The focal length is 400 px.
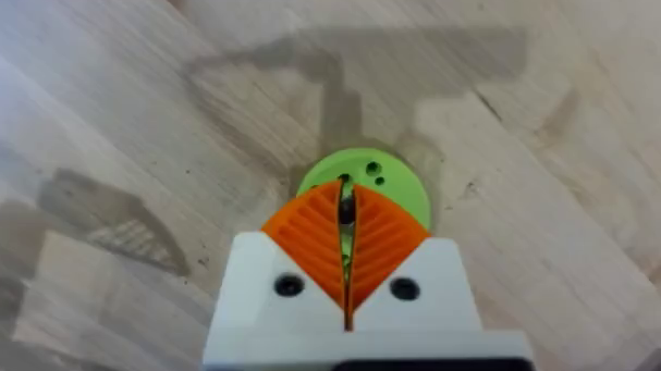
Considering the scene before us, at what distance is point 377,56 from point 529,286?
0.206m

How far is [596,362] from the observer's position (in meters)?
0.324

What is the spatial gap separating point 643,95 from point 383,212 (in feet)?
0.695

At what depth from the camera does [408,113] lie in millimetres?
256

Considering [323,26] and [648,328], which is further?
[648,328]

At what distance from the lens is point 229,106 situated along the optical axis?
25.1 cm

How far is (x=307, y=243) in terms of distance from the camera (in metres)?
0.165

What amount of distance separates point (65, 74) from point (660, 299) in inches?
17.78

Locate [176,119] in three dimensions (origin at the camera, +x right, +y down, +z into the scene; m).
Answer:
(-0.097, -0.042, 0.252)

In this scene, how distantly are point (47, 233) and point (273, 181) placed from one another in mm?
158

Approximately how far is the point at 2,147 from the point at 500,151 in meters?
0.321

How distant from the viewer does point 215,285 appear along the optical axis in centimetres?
28.8

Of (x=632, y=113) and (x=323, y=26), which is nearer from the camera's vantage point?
(x=323, y=26)

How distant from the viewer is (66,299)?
0.288 meters

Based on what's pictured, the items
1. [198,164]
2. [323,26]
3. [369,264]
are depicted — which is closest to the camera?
[369,264]

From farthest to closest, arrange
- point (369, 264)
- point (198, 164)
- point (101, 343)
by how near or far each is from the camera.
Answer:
point (101, 343) → point (198, 164) → point (369, 264)

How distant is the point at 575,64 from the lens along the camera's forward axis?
0.251 m

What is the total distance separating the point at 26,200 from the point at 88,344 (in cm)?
11.6

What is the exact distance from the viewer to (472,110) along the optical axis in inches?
10.14

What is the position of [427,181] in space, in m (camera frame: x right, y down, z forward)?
(0.066, -0.003, 0.271)

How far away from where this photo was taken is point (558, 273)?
29.7cm

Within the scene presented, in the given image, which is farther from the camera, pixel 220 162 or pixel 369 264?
pixel 220 162

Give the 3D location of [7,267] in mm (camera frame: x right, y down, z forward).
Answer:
(-224, 57, 279)
